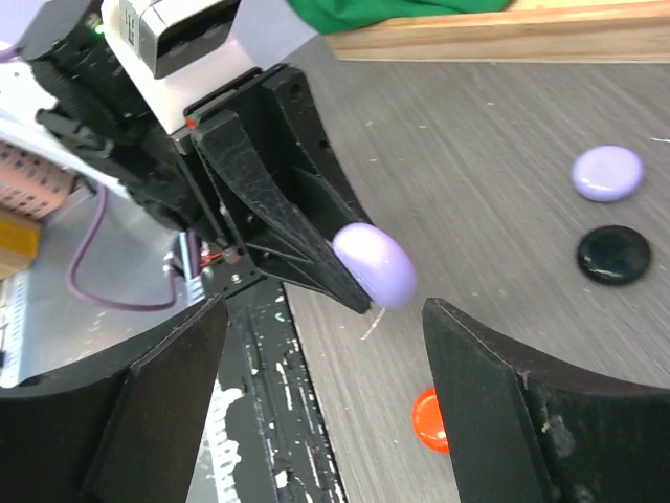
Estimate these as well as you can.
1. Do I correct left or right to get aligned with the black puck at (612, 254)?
right
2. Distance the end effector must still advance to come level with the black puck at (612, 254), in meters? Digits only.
0.116
